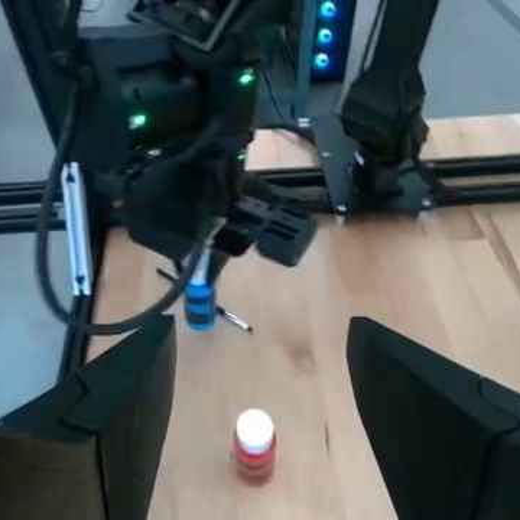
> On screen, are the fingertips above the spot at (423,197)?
No.
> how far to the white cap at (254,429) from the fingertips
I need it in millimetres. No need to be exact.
The gap is 251 millimetres.
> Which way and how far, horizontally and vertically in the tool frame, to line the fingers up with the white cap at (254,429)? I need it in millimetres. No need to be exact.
Go 12 millimetres right and 179 millimetres down.
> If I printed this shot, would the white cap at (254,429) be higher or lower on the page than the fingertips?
In the shot, the white cap at (254,429) appears lower than the fingertips.
